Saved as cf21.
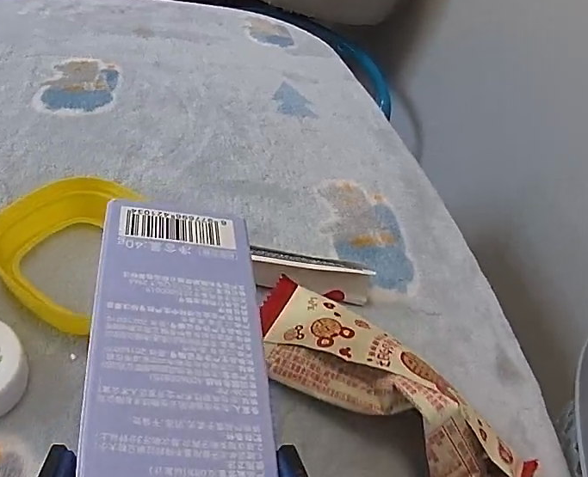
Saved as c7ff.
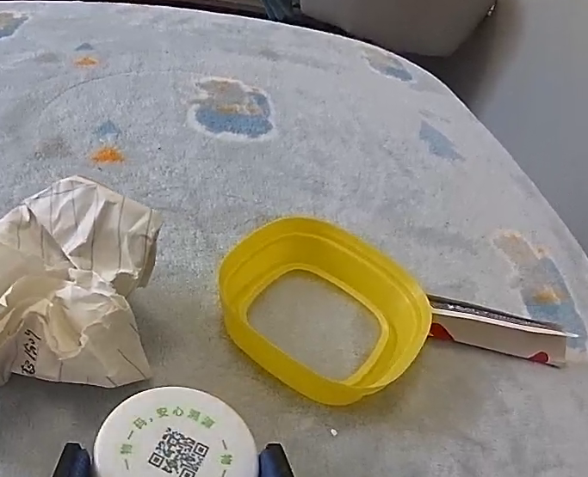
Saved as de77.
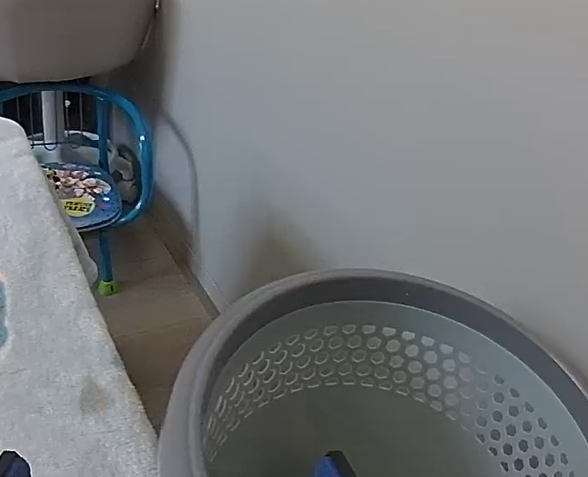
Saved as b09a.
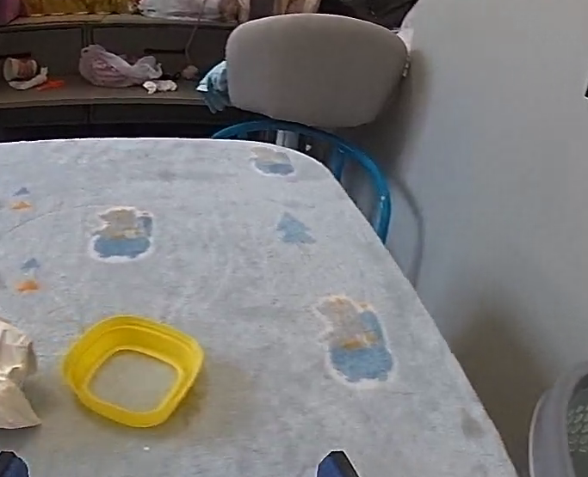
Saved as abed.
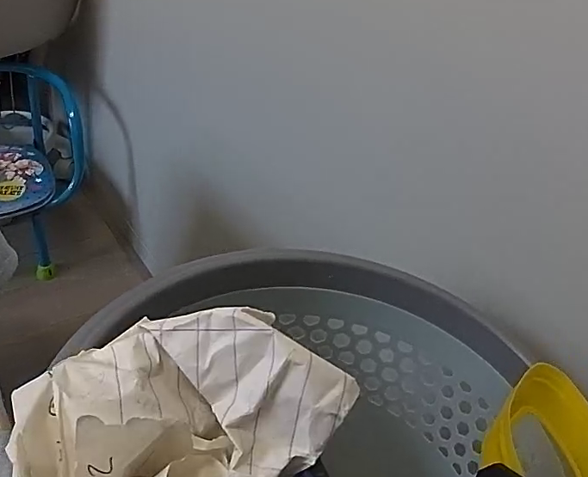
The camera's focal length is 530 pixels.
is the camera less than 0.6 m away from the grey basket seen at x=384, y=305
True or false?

true

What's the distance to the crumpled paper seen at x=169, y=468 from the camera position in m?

approx. 0.091 m

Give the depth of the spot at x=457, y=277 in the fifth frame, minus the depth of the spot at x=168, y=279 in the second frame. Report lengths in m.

0.195 m

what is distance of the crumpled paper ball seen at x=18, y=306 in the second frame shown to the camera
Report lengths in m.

approx. 0.122 m

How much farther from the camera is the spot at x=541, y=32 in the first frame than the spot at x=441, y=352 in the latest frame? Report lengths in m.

0.349 m

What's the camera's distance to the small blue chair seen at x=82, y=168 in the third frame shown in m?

approx. 0.980 m

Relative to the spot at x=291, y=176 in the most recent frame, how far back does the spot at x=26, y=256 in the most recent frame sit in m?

approx. 0.398 m

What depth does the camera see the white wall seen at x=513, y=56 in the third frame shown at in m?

approx. 0.379 m

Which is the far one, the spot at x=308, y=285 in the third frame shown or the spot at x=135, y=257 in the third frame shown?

the spot at x=135, y=257 in the third frame shown

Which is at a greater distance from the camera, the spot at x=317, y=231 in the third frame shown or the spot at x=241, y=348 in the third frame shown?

the spot at x=317, y=231 in the third frame shown

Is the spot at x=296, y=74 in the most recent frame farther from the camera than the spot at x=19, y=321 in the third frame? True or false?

true

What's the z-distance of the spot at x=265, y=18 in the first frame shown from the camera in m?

approx. 0.529 m

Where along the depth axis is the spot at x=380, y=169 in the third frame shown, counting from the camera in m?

approx. 0.540 m

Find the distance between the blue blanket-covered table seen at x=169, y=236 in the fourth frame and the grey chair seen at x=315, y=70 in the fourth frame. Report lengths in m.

approx. 0.633 m

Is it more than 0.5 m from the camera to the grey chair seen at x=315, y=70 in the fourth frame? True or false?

true

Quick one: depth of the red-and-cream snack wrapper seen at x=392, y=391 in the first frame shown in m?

approx. 0.174 m

